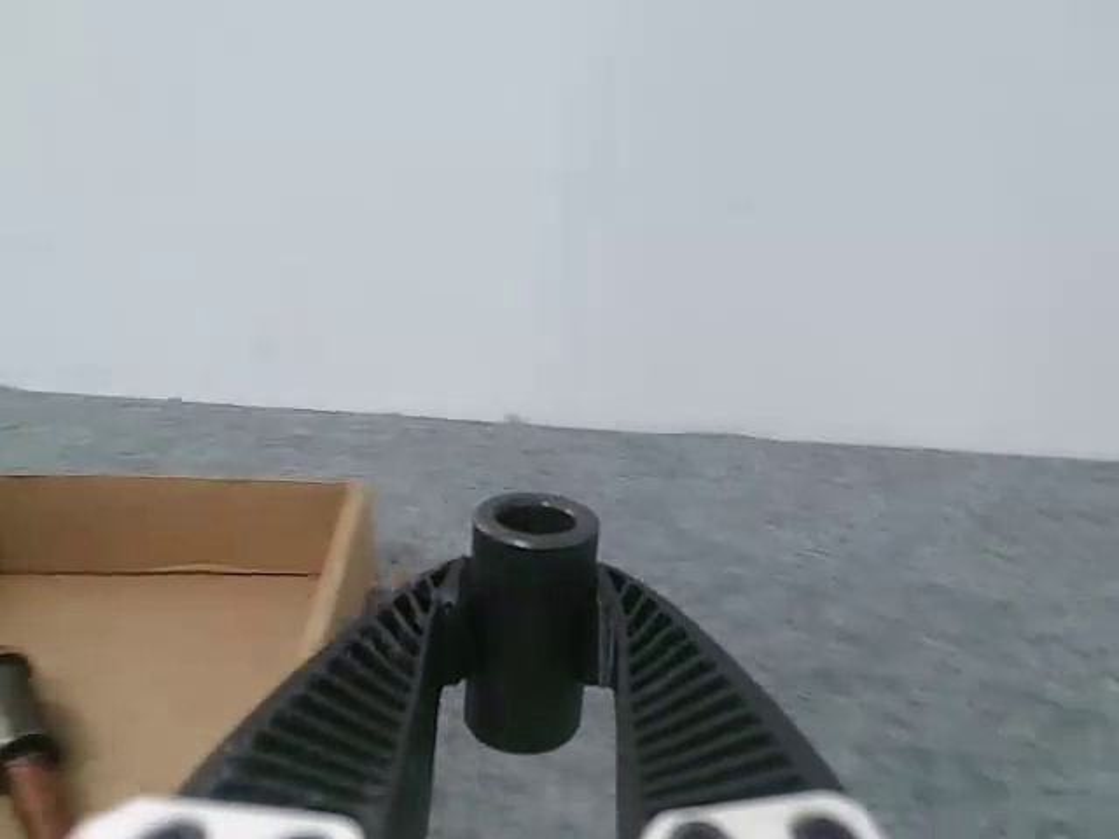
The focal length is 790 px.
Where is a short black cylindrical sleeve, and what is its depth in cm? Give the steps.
Pixel: (530, 673)
Edge pixels: (528, 493), (528, 754)
Apparent size = 754 − 493 = 261 px
Physical size ≈ 3.8 cm
Depth = focal length × physical size / apparent size = 790 × 3.8 / 261 = 11.5 cm
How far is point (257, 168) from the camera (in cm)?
40.1
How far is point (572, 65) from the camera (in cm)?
38.3
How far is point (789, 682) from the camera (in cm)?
26.1
